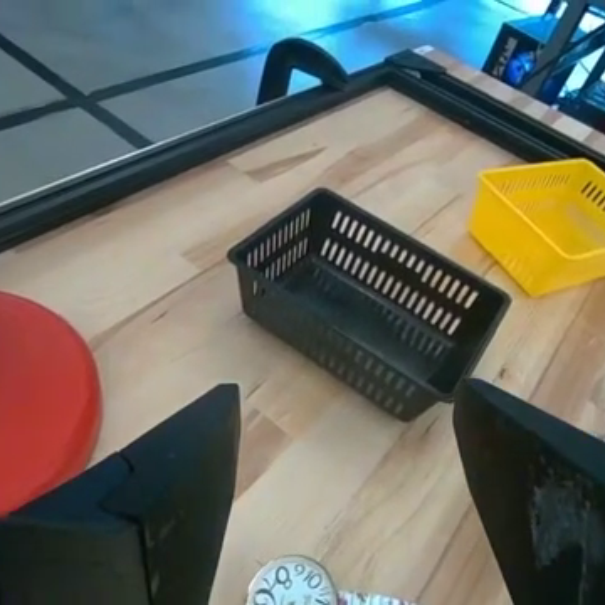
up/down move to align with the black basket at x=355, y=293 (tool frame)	0.07 m down.
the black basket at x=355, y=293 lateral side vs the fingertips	Right.
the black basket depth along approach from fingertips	0.29 m.
